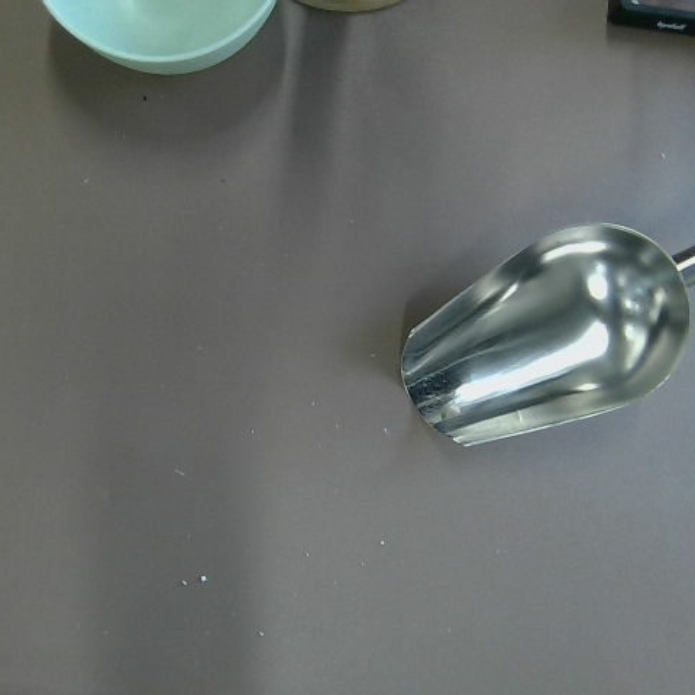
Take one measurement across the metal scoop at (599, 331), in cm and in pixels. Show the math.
Actual size ~ 9.7 cm
Edges: (566, 230), (624, 404)
Size in the image = sqrt((624 - 566)**2 + (404 - 230)**2) = 183 px
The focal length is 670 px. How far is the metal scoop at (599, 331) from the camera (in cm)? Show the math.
Depth = focal length * actual size / size in the image = 670 * 9.7 / 183 = 35.5 cm
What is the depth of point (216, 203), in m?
0.382
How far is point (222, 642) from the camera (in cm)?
37.4
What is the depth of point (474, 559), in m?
0.376
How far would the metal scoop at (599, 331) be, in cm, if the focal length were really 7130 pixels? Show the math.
Depth = focal length * actual size / size in the image = 7130 * 9.7 / 183 = 377.9 cm
